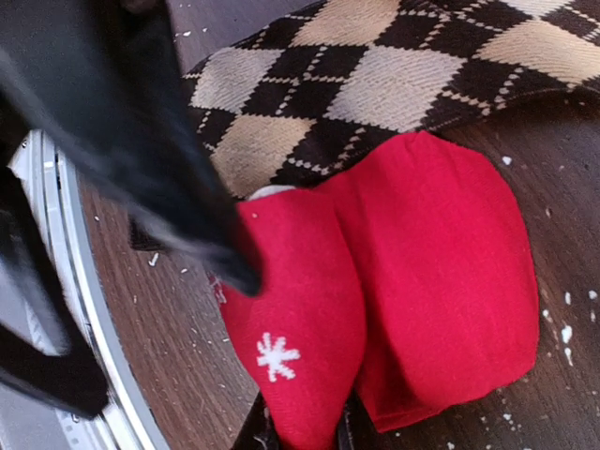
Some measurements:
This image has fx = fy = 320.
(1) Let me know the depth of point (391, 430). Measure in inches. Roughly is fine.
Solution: About 4 inches
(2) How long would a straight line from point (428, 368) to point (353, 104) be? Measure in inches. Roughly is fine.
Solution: About 3 inches
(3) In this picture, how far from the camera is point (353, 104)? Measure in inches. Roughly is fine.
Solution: About 4 inches
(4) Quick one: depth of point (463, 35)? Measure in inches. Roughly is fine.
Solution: About 3 inches
